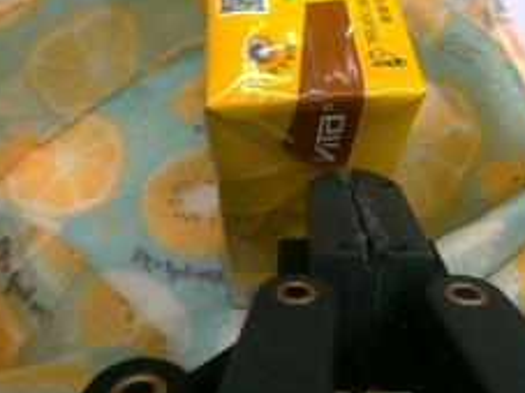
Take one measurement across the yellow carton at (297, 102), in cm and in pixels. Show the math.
Physical size ≈ 3.8 cm
Edges: (206, 104), (419, 101)
Size in the image = √((419 − 206)² + (104 − 101)²) = 213 px
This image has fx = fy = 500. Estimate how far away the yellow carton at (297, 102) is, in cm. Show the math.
Distance = focal length × physical size / size in the image = 500 × 3.8 / 213 = 8.9 cm
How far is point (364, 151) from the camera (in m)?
0.088
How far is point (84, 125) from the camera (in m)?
0.206
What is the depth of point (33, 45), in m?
0.164
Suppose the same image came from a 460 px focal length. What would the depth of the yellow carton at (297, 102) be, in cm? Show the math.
Distance = focal length × physical size / size in the image = 460 × 3.8 / 213 = 8.2 cm
